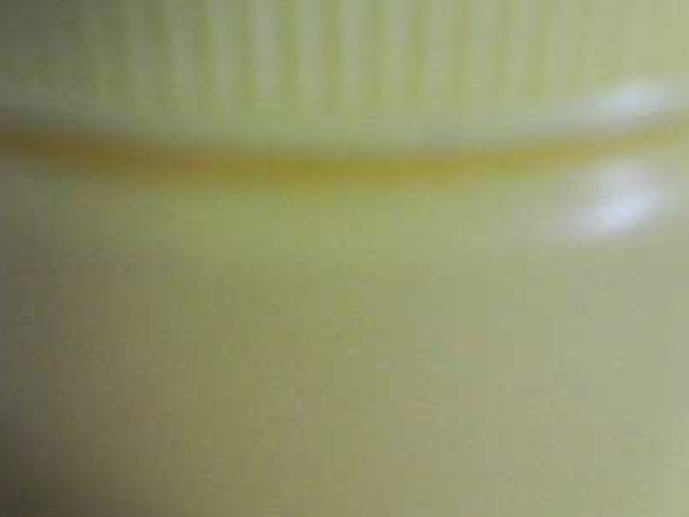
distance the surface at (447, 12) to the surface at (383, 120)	0.9 cm.
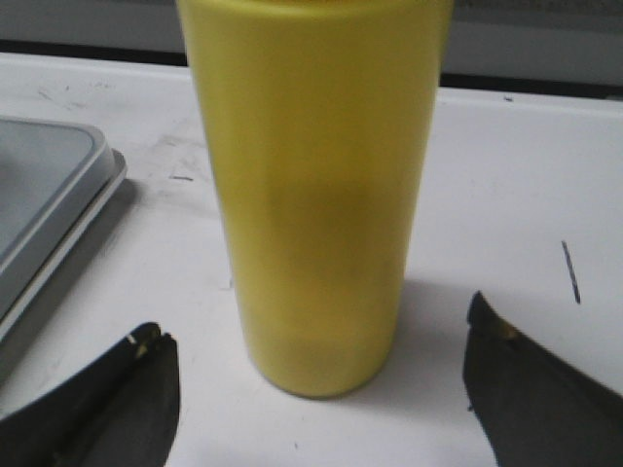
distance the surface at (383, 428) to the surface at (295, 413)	3.3 cm.
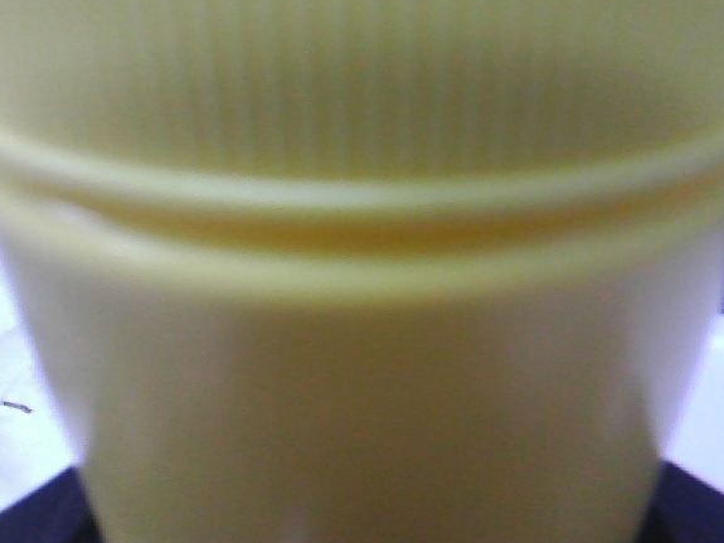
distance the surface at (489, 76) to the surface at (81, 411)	12.8 cm.
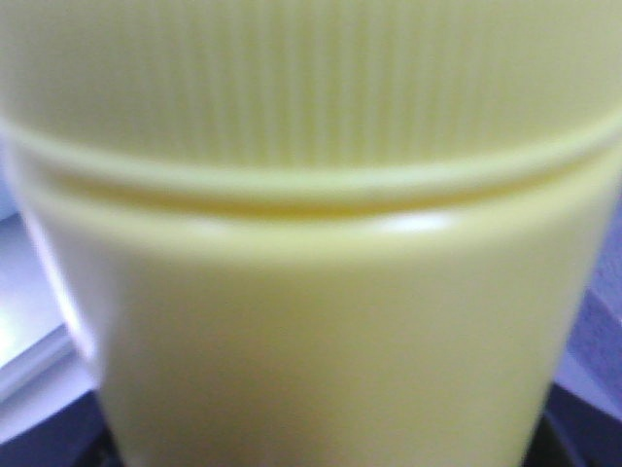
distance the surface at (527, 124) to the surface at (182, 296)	13.1 cm.
